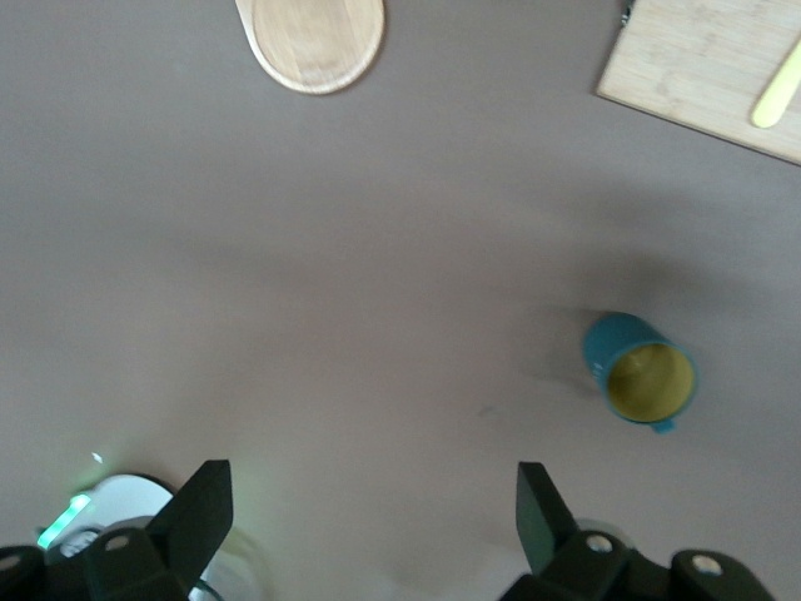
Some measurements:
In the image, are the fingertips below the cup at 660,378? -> yes
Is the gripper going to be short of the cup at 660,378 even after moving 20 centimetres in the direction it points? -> yes
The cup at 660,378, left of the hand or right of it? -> right
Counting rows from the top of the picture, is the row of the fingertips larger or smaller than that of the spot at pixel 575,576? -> smaller
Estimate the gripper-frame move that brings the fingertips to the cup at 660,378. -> 25.8 centimetres to the right; 3.5 centimetres down; 30.3 centimetres forward
